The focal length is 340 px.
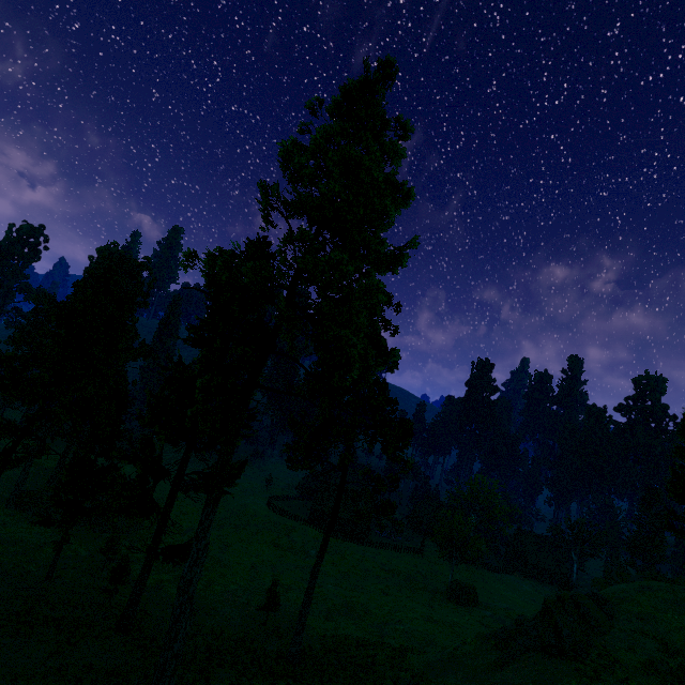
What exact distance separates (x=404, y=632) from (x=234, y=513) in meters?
35.1

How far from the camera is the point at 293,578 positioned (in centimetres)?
4188

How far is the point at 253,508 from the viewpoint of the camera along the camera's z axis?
198ft

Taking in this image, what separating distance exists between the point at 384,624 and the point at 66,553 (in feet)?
108

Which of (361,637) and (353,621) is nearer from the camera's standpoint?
(361,637)

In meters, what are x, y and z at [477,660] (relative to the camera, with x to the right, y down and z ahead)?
(10.44, 24.55, 26.41)

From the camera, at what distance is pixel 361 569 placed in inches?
1982

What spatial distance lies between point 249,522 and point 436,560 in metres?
34.1

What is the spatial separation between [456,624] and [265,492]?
5149cm

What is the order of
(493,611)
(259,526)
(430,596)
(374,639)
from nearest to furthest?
(374,639) < (493,611) < (430,596) < (259,526)

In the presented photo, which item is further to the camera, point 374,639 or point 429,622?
point 429,622

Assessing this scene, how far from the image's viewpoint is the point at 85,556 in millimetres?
35781

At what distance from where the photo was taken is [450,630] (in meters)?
34.0

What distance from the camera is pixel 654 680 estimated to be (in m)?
20.2

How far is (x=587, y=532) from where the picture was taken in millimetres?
70500

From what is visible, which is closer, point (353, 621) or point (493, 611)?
point (353, 621)

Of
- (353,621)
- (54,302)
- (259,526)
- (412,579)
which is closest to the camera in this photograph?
(353,621)

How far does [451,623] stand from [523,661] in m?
14.2

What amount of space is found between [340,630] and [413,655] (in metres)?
6.94

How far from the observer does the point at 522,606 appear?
51.2 m

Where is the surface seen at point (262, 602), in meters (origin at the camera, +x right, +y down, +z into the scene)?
(-8.06, 26.24, 34.62)

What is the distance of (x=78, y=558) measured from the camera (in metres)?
34.9

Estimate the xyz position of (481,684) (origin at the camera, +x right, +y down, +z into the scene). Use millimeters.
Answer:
(9719, 23978, 24016)
